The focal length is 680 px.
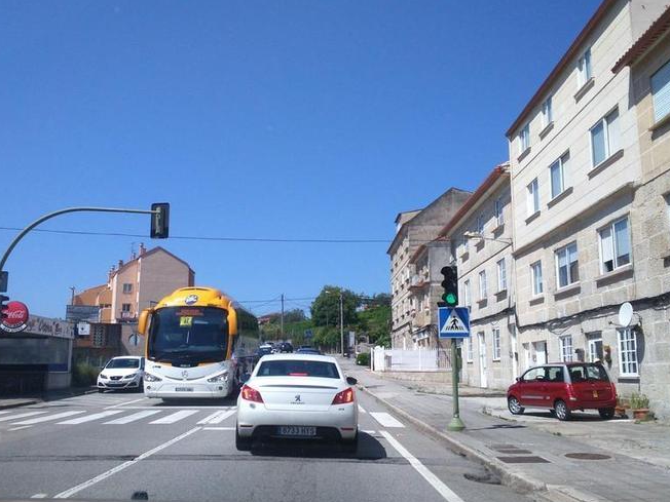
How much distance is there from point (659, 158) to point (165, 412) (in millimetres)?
14161

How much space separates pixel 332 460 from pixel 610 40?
49.4 feet

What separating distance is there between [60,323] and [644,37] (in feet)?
83.0

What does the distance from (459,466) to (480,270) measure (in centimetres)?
2405

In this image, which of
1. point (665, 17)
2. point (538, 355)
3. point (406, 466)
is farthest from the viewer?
point (538, 355)

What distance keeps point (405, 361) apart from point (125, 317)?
1590 inches

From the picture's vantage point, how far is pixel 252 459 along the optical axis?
10.0 meters

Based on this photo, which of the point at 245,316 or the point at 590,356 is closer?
the point at 590,356

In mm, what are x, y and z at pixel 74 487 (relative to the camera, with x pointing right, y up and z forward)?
(-2964, -2691, 7636)

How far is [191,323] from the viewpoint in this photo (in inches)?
798

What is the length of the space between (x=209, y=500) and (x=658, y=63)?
587 inches

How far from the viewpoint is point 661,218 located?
1659cm

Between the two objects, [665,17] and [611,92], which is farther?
[611,92]

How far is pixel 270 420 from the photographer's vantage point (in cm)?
1019

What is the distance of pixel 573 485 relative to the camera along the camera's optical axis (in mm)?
8401

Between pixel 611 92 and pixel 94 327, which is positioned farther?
pixel 94 327

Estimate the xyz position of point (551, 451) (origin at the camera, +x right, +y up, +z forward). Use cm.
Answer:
(353, -328, 1143)

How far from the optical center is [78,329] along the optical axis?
42.6 meters

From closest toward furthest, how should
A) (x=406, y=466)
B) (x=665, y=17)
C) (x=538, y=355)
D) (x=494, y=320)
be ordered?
1. (x=406, y=466)
2. (x=665, y=17)
3. (x=538, y=355)
4. (x=494, y=320)

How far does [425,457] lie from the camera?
1099 cm

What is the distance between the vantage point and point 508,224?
2889 centimetres

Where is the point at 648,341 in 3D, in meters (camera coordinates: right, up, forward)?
(7.56, -2.19, 17.02)

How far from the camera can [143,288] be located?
76787 mm
